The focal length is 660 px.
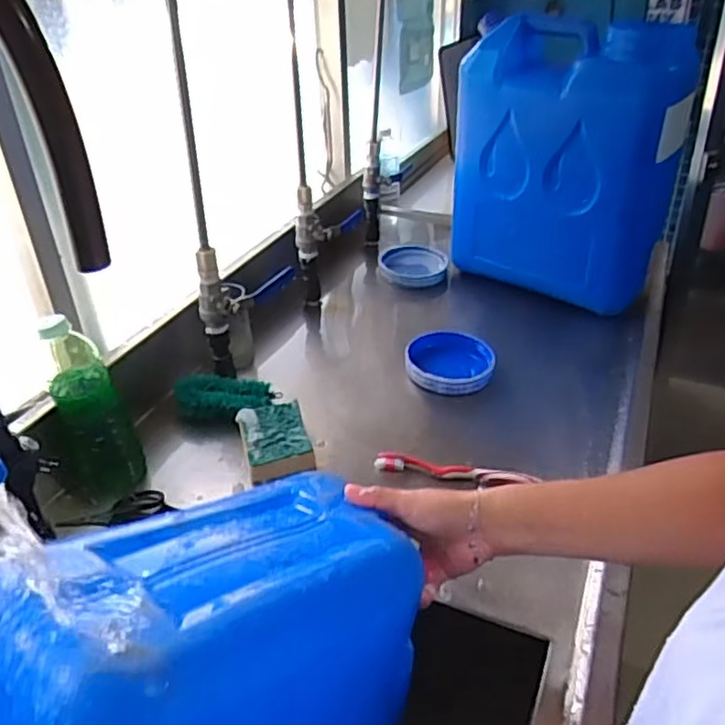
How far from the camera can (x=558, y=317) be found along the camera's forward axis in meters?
1.073

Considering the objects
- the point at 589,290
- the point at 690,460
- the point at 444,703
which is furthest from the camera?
the point at 589,290

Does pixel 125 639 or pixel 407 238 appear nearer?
pixel 125 639

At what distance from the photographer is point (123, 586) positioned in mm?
394

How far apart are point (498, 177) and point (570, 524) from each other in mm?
661

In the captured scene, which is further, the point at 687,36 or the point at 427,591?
the point at 687,36

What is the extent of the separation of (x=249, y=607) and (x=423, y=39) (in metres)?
1.559

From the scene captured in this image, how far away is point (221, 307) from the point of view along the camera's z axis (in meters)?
0.820

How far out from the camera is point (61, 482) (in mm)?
761

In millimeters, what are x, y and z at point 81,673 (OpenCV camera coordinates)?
(-136, 151, 332)

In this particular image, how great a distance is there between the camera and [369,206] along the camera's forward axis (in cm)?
125.3

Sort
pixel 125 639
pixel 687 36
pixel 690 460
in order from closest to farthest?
1. pixel 125 639
2. pixel 690 460
3. pixel 687 36

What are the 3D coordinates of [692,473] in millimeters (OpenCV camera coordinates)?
(250, 84, 493)

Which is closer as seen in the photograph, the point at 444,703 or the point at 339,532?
the point at 339,532

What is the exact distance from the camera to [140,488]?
0.784 m

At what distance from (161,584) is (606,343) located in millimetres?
791

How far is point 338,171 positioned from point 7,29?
41.26 inches

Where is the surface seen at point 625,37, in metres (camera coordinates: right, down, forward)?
(0.356, -0.439, 0.862)

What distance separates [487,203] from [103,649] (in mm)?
862

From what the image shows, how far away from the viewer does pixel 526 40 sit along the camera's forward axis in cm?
95.5

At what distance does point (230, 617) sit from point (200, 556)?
65mm

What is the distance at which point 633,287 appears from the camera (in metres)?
1.055

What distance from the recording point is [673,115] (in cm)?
87.7
